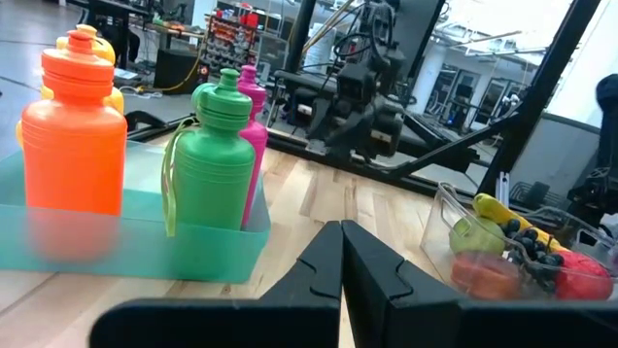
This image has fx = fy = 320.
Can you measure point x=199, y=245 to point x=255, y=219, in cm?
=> roughly 8.7 cm
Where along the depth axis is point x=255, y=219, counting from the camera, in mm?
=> Approximately 368 mm.
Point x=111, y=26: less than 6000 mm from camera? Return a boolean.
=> true
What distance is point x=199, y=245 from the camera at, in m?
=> It's 0.292 m away.
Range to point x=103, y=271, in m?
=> I'd say 0.287 m.
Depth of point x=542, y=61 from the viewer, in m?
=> Close to 0.639 m.
